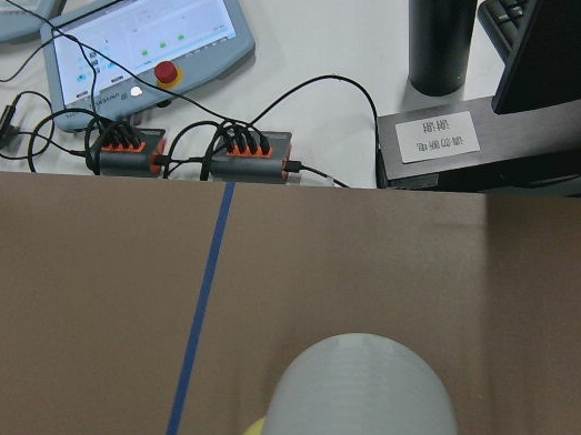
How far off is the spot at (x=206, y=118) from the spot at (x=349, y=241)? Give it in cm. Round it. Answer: Roughly 26 centimetres.
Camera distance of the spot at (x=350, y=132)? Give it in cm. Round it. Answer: Roughly 59 centimetres.
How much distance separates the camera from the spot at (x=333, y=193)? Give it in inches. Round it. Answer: Roughly 18 inches.
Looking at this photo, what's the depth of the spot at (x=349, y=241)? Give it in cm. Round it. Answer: Roughly 45 centimetres.
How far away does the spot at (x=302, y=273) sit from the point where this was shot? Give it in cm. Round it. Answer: Roughly 45 centimetres.
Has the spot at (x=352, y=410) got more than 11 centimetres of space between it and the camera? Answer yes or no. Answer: Yes.
